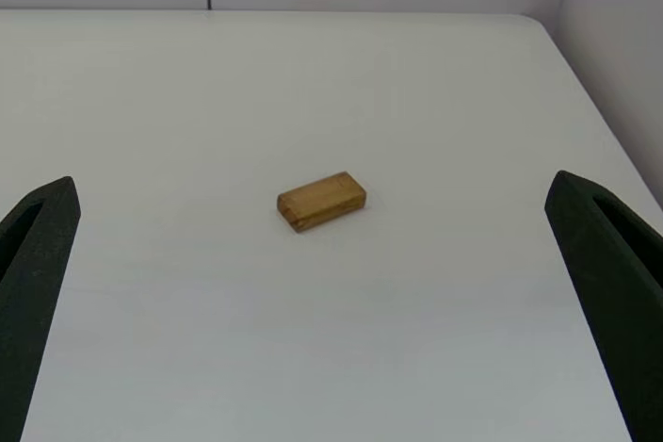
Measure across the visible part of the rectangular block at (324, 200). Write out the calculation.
Actual size ≈ 6.4 cm
Endpoints: (281, 216), (361, 187)
Apparent size = √((361 − 281)² + (216 − 187)²) = 85 px
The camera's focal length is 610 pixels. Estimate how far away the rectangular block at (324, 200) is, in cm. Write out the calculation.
Distance = focal length × actual size / apparent size = 610 × 6.4 / 85 = 45.9 cm
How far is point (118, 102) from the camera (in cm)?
57.3
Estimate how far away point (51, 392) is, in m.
0.344
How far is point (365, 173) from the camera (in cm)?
48.8
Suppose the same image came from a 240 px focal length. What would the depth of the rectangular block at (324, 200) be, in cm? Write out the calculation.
Distance = focal length × actual size / apparent size = 240 × 6.4 / 85 = 18.1 cm
